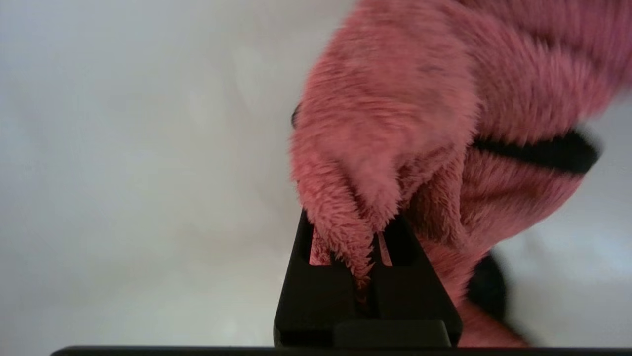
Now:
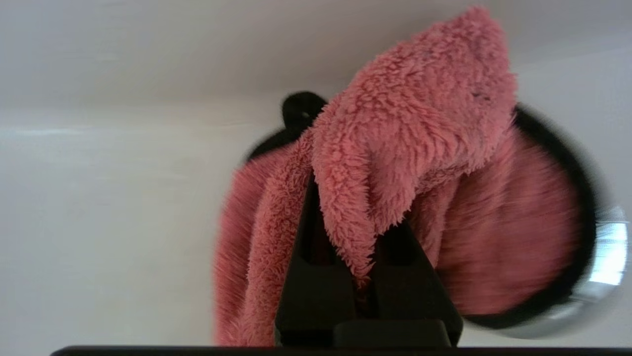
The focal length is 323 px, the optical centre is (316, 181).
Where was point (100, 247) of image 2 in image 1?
[189, 51]
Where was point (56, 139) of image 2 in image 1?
out of view
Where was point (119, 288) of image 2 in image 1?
[214, 93]
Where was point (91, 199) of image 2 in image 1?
out of view
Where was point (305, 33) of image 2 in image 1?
out of view
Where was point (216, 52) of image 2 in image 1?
out of view
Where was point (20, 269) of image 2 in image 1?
[123, 77]
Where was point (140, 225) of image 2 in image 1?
[224, 19]
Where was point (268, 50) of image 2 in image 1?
out of view
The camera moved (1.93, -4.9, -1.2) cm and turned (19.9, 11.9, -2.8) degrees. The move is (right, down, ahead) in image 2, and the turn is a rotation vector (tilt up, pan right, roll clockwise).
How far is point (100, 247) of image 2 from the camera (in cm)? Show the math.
Same point in image 1: (189, 51)
Lens distortion: small
Corrected for the turn = (189, 51) rotated by (-19.9, -11.9, 2.8) degrees = (122, 155)
Disparity in y = 155 − 247 = -92 px
Pixels from centre = 155 − 181 = -26 px
Depth = (focal length × move down − pixels from centre × move ahead) / disparity = (323 × (-4.9) − (-26) × (-1.2)) / (-92) = (-1582.7 − 31.2) / (-92) = -1613.9 / (-92) = 17.5 cm
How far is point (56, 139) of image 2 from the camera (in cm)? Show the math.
Same point in image 1: out of view, so can't triangulate
Depth ≈ 17.2 cm
